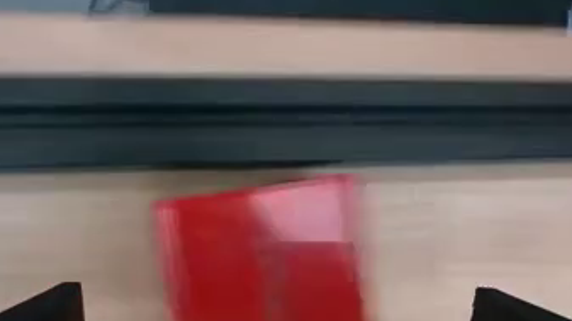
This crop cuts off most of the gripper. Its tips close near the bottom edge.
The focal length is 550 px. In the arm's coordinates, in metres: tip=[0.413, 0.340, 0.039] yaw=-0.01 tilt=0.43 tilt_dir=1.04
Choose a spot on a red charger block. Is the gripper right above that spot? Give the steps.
Red charger block: pixel (257, 242)
Spot straight below the gripper: (258, 301)
Error right in the image ≈ 0.000 m
Error up in the image ≈ 0.013 m
Image right, in the arm's axes = (cos(yaw), sin(yaw)) = (cos(-0.01), sin(-0.01)) = (1.000, -0.010)
Image up, in the arm's axes = (-sin(yaw), cos(yaw)) = (0.010, 1.000)
Move = error right × image right + error up × image up = 0.000 × (1.000, -0.010) + 0.013 × (0.010, 1.000) = (0.000, 0.013) m
Goal = tip + move = (0.413, 0.340) + (0.000, 0.013) = (0.413, 0.353) m
Length of the move = √(0.000² + 0.013²) = 0.013 m
Lined up (within 0.02 m)? 0.013 < 0.02, so yes
